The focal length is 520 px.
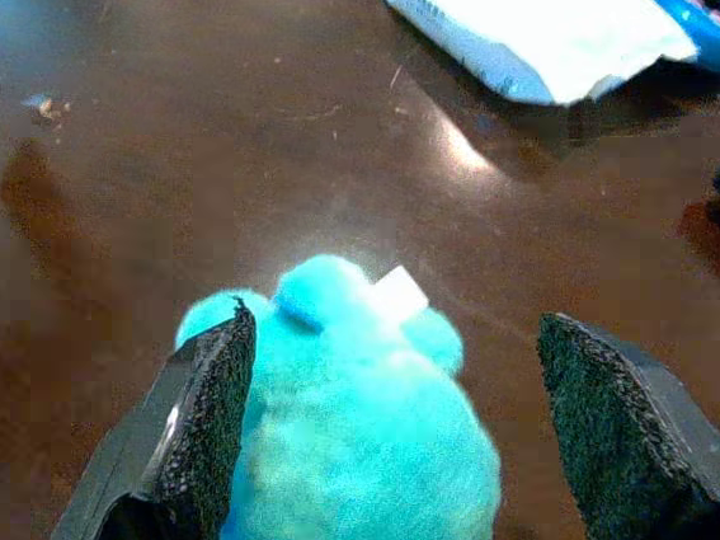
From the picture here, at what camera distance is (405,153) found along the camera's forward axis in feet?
0.773

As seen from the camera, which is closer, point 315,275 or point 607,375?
point 607,375

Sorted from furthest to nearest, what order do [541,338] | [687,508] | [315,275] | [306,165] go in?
[306,165], [315,275], [541,338], [687,508]

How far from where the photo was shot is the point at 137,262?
19.1 centimetres

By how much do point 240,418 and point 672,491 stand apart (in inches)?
2.79

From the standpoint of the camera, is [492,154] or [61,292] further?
[492,154]

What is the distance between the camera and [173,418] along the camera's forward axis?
0.075 metres

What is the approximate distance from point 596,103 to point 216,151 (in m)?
0.190

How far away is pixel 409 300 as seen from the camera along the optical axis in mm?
161

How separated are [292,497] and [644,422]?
0.070 meters

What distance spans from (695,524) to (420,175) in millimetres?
177

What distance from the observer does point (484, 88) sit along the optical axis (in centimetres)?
27.0

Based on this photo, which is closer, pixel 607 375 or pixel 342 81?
pixel 607 375

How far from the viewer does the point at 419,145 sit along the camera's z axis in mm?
239

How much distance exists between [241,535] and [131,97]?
22.3 centimetres

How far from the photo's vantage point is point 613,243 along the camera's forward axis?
204 millimetres

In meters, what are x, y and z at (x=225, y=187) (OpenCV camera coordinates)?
(-0.057, -0.035, 0.218)

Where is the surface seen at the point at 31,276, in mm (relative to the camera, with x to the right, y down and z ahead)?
(-120, 2, 185)

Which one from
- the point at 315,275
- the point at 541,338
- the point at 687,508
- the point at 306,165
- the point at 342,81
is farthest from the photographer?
the point at 342,81

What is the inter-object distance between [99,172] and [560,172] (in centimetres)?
20.2

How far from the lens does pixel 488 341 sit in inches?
6.87

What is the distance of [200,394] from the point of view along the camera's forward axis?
0.079m

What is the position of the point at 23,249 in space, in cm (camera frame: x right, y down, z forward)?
(-12.8, -0.8, 19.3)
